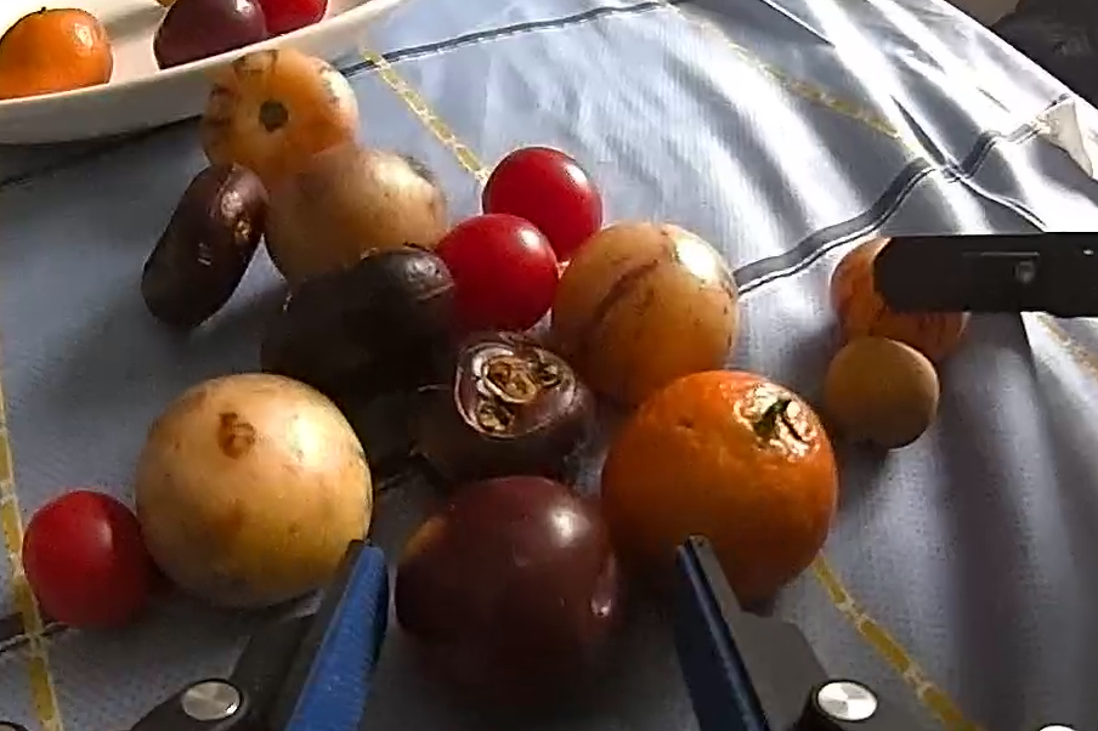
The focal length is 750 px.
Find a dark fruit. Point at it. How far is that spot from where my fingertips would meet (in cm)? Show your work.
Where the fingertips would meet: pixel (525, 572), depth: about 13.1 cm
Dark fruit: pixel (507, 587), depth: about 10.8 cm
Ahead = object depth - fingertip depth = 10.8 - 13.1 = -2.3 cm
Right of the fingertips: about -0.3 cm
Down from the fingertips: about -0.4 cm
Distance = sqrt(ahead^2 + right^2 + down^2) = sqrt((-2.3)^2 + (-0.3)^2 + (-0.4)^2) = 2.4 cm
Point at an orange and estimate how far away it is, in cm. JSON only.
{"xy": [722, 455], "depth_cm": 12.6}
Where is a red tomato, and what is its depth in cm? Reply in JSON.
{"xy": [88, 571], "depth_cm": 11.8}
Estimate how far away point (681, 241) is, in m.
0.167
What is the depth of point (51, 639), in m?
0.126
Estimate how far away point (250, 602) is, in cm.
12.6
